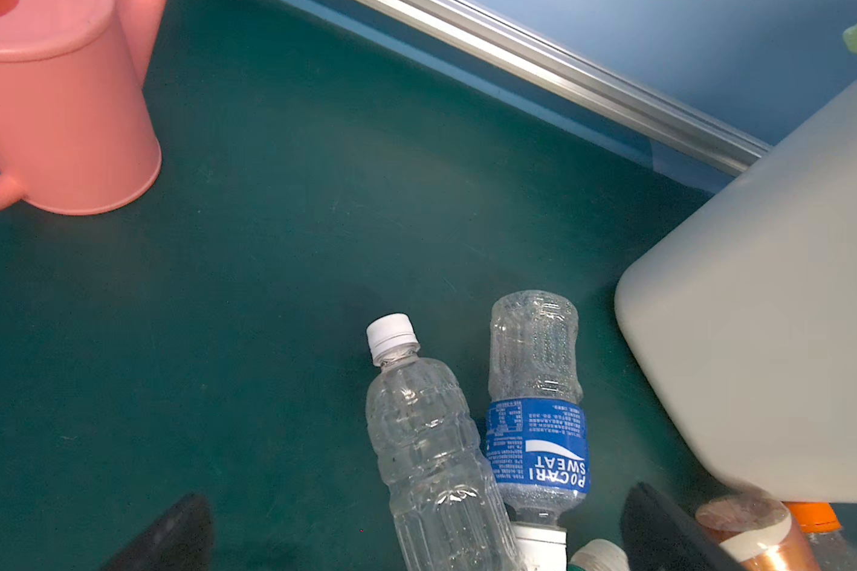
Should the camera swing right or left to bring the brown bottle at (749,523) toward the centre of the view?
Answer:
right
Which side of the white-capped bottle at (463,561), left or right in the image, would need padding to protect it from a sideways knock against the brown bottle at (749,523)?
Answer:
right
